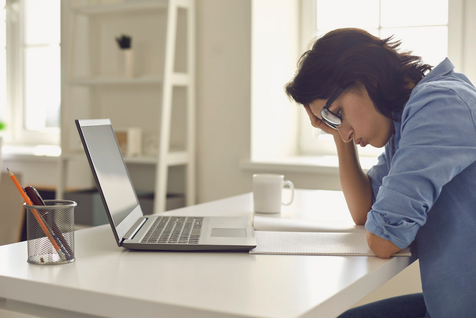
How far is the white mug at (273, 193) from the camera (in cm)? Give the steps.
Edge pixels: (253, 192), (293, 192)
Actual size parallel to the image plane: about 11.4 cm
Size in the image = 293 - 253 = 40 px
Focal length: about 430 px
Distance from the camera = focal length * actual size / size in the image = 430 * 11.4 / 40 = 122.5 cm
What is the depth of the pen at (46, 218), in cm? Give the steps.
Edge pixels: (30, 186), (73, 257)
Actual size parallel to the image plane: about 13.7 cm
Size in the image = sqrt((73 - 30)^2 + (257 - 186)^2) = 83 px
Distance from the camera = focal length * actual size / size in the image = 430 * 13.7 / 83 = 71.0 cm
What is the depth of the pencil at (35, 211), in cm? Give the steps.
Edge pixels: (8, 168), (64, 260)
Actual size parallel to the image plane: about 17.5 cm
Size in the image = sqrt((64 - 8)^2 + (260 - 168)^2) = 108 px
Distance from the camera = focal length * actual size / size in the image = 430 * 17.5 / 108 = 69.7 cm
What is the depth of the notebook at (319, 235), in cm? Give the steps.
Edge pixels: (255, 234), (366, 241)
Actual size parallel to the image plane: about 23.0 cm
Size in the image = sqrt((366 - 255)^2 + (241 - 234)^2) = 111 px
Distance from the camera = focal length * actual size / size in the image = 430 * 23.0 / 111 = 89.1 cm
